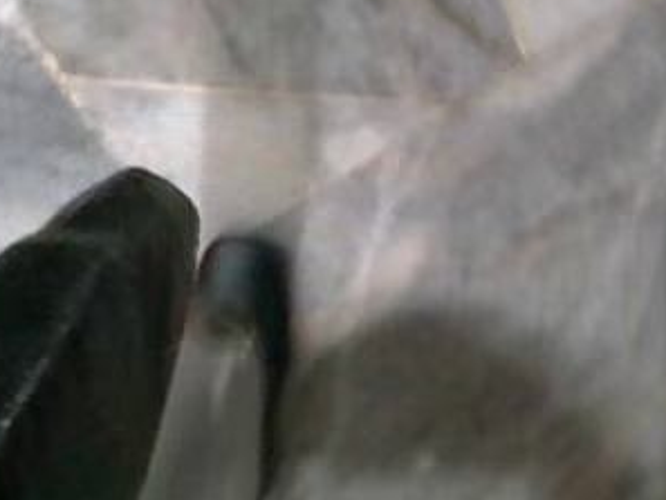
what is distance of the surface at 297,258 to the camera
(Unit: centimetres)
65.0
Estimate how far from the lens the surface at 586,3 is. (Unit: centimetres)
63.9
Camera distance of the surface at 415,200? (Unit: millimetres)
648
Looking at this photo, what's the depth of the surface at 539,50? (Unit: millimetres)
641
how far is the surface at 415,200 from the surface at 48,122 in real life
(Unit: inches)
10.2
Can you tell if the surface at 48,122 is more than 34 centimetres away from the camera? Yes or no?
yes
